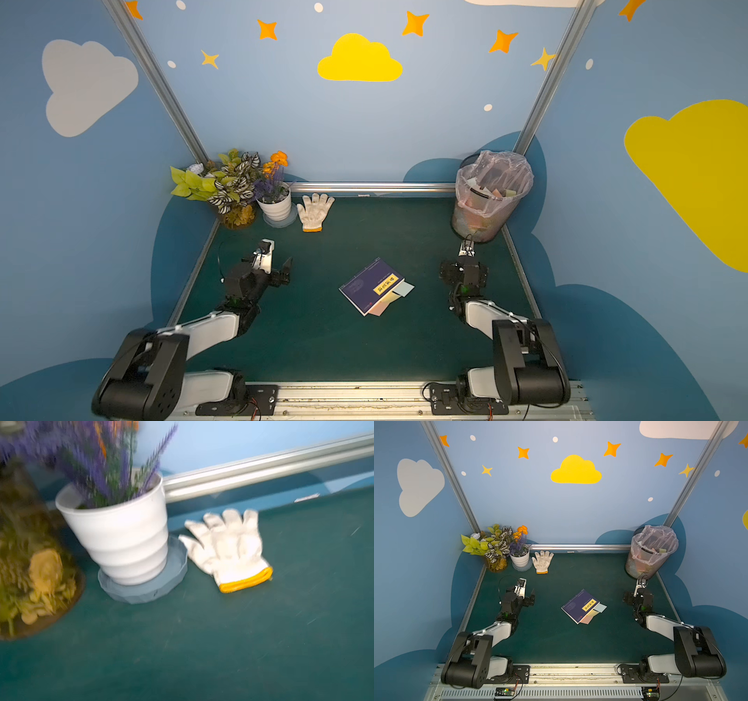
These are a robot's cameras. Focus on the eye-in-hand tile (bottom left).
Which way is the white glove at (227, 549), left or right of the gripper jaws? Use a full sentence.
With the gripper as reference, the white glove at (227, 549) sits to the right.
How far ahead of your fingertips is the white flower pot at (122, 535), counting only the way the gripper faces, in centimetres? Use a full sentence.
Ignoring sideways offset, the white flower pot at (122, 535) is ahead of the fingertips along the approach axis by 17.8 centimetres.
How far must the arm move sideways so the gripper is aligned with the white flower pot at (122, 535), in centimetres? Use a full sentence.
The side offset from the fingertips to the white flower pot at (122, 535) works out to 10.0 centimetres to the left.
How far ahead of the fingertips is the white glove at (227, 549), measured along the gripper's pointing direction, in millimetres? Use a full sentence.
Counting only the direction the gripper points, the white glove at (227, 549) is ahead of the jaw tips by 238 millimetres.
